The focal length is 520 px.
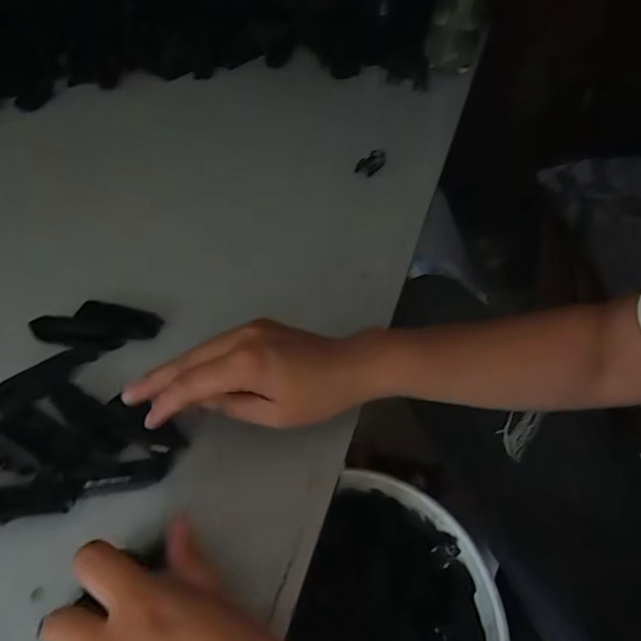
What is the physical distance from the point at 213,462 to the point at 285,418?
62 mm

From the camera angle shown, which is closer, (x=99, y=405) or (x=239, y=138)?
(x=99, y=405)

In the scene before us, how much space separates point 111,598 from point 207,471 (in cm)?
10.7

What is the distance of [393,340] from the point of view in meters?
0.348

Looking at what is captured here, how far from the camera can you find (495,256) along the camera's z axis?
116.0 centimetres

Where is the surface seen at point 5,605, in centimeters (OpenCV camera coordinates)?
(-17.0, 15.4, 28.6)

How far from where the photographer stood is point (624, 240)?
796 millimetres

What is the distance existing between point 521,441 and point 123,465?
0.315m

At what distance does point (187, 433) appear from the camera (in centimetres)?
35.1

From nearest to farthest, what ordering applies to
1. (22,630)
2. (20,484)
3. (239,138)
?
(22,630) < (20,484) < (239,138)

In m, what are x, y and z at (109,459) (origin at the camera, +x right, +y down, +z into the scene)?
(-0.135, 0.089, 0.338)

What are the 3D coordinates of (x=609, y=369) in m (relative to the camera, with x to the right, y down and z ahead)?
(0.201, 0.034, 0.359)

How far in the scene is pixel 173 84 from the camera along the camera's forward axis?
2.352ft

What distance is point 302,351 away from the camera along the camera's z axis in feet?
1.046

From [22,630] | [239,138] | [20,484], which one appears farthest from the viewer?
[239,138]

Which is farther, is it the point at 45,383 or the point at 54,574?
the point at 45,383

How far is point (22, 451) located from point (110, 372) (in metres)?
0.080

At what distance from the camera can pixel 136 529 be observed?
310mm

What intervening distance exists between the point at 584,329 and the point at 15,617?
379 millimetres

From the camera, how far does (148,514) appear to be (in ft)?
1.040

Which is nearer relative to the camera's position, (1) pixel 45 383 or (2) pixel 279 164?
(1) pixel 45 383

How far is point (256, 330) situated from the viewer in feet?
1.039

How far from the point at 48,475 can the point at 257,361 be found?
147 mm
